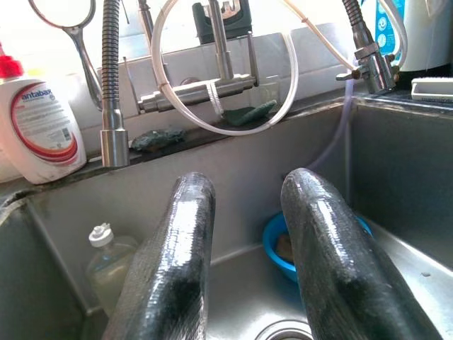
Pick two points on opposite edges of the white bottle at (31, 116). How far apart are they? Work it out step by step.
Real size: about 15.8 cm
Opposite edges: (7, 56), (56, 178)
Size in the image = sqrt((56 - 7)^2 + (178 - 56)^2) = 131 px
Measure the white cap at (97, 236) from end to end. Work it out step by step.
Real size: about 2.9 cm
Opposite edges: (89, 240), (111, 230)
Size in the image = sqrt((111 - 89)^2 + (240 - 230)^2) = 24 px
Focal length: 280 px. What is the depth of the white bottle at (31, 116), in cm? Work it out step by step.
Distance from the camera = focal length * real size / size in the image = 280 * 15.8 / 131 = 33.8 cm
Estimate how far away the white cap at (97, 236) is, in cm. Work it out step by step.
Distance from the camera = focal length * real size / size in the image = 280 * 2.9 / 24 = 33.8 cm
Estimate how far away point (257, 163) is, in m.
0.458
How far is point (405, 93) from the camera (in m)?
0.412
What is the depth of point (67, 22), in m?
0.378
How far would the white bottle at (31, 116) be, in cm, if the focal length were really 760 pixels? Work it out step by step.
Distance from the camera = focal length * real size / size in the image = 760 * 15.8 / 131 = 91.7 cm
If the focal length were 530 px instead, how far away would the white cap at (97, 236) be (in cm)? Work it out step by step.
Distance from the camera = focal length * real size / size in the image = 530 * 2.9 / 24 = 64.0 cm
